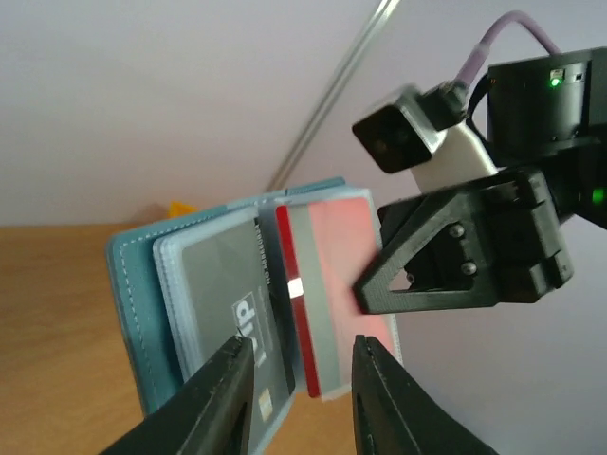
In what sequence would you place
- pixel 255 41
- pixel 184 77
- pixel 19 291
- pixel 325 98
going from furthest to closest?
pixel 325 98, pixel 255 41, pixel 184 77, pixel 19 291

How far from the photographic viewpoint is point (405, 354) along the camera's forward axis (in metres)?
0.805

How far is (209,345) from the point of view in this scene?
0.127 m

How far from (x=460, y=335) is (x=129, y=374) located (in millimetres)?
613

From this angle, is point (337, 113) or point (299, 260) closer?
point (299, 260)

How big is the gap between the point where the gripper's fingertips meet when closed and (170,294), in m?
0.048

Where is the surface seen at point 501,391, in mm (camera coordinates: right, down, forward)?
(390, 325, 715)

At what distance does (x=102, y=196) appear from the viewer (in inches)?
24.34

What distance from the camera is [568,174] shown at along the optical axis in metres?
0.246

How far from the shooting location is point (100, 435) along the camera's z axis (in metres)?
0.376

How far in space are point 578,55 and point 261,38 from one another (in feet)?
1.731

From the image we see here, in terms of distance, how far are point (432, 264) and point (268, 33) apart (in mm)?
573

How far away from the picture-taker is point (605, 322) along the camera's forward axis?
631 mm

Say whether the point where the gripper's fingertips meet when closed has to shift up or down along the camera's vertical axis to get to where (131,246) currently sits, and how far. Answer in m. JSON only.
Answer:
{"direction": "up", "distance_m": 0.027}

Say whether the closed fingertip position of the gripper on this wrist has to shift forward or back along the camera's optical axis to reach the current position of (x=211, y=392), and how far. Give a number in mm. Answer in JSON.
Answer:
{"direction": "back", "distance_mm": 29}

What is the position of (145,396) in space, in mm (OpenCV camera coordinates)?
(-46, 51, 108)

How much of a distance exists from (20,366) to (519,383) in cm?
79.1

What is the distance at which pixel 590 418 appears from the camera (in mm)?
649

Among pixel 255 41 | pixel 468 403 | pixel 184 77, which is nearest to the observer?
pixel 184 77

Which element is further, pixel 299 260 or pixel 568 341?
pixel 568 341

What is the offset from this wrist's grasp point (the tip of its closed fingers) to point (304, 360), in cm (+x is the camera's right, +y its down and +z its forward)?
(0.1, 2.5, 6.4)

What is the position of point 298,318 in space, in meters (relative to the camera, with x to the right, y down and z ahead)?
(-0.001, 0.041, 0.160)

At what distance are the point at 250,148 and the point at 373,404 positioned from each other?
30.41 inches

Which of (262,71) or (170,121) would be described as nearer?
(170,121)

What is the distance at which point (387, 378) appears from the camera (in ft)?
0.230

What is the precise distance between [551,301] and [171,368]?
0.750 meters

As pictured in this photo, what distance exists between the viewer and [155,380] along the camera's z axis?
4.34 inches
